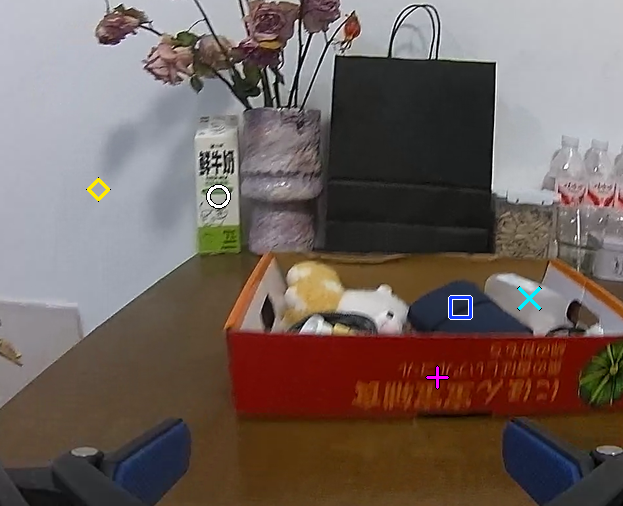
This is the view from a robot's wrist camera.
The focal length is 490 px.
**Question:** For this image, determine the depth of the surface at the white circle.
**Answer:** About 817 mm.

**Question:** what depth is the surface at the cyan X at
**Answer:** About 421 mm.

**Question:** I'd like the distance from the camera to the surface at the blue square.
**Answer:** About 407 mm.

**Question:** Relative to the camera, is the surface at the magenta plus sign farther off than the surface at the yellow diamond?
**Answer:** No.

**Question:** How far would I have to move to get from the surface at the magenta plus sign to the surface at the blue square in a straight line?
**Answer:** About 98 mm.

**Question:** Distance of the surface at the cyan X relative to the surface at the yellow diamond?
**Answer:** About 860 mm.

